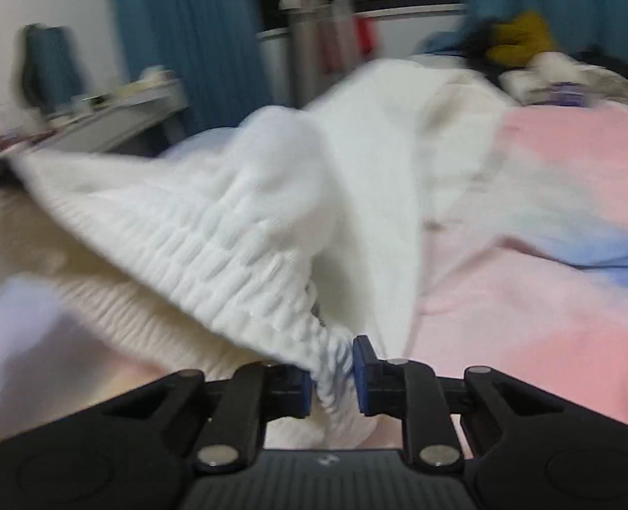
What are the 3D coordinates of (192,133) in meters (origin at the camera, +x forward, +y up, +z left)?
(1.946, 0.665, 0.668)

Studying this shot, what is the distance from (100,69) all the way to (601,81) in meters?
2.469

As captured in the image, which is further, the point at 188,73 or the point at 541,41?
the point at 188,73

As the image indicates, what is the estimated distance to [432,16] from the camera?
1367 mm

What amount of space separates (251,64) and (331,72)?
0.494 metres

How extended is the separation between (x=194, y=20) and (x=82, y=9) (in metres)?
0.855

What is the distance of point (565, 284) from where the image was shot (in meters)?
0.232

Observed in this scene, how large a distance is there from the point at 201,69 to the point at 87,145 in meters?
0.721

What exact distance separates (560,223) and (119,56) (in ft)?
8.191

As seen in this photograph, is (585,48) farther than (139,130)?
No

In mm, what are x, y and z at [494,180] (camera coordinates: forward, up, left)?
(409, 89, -211)

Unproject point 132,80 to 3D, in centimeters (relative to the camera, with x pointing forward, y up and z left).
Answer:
(185.8, 100.3, 104.9)

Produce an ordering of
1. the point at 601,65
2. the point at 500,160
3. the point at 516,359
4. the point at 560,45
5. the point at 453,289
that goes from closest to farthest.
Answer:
the point at 516,359, the point at 453,289, the point at 500,160, the point at 601,65, the point at 560,45

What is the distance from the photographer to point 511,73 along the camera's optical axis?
998 millimetres

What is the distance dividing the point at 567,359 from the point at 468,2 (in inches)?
59.14

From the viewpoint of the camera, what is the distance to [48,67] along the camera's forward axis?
1517mm

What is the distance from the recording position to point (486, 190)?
394 mm

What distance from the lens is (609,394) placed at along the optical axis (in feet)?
0.518

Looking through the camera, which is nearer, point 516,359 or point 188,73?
point 516,359

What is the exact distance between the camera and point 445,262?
0.306 meters

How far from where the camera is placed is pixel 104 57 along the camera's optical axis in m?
1.863

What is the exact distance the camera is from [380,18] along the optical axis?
1455mm

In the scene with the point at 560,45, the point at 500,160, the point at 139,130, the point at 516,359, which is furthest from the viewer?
the point at 139,130
